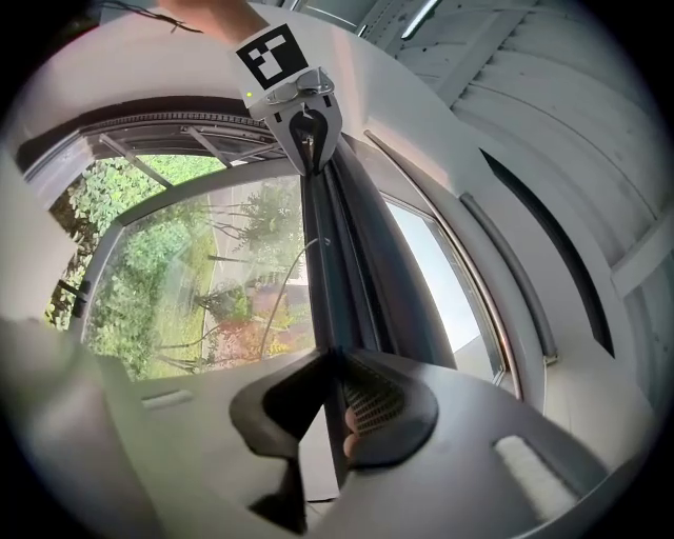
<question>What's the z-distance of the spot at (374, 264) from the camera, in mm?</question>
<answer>137 mm</answer>
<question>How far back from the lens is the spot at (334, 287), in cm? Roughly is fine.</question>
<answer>13 cm</answer>
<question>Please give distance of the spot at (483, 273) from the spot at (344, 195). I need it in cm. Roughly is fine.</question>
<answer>18 cm</answer>
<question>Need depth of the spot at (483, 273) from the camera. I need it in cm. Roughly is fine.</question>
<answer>14 cm</answer>
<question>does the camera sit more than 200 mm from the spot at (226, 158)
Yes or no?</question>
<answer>Yes</answer>
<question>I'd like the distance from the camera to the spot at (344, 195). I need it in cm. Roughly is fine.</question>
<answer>17 cm</answer>
